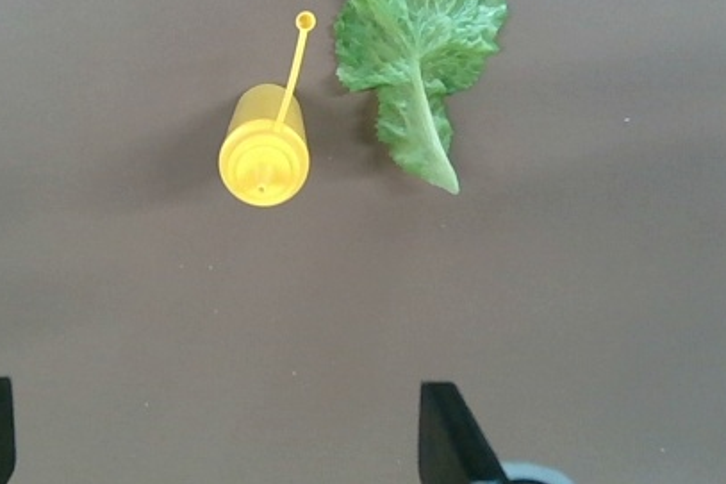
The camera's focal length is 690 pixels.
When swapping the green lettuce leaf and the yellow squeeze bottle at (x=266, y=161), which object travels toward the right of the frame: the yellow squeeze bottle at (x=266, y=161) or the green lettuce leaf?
the yellow squeeze bottle
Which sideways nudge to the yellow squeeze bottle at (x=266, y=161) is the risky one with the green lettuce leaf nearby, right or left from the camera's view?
right
